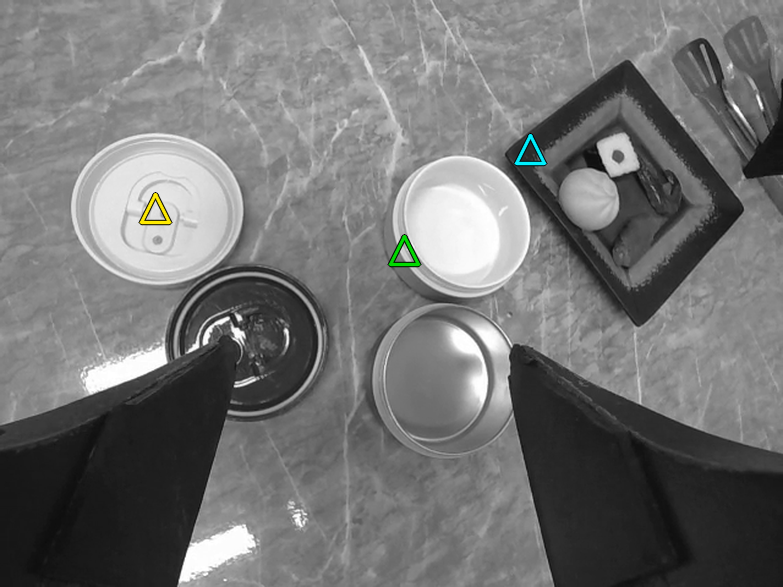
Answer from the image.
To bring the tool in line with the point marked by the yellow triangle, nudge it left.
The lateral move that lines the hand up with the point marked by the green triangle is 0.6 inches right.
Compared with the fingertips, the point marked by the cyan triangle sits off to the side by 5.3 inches right.
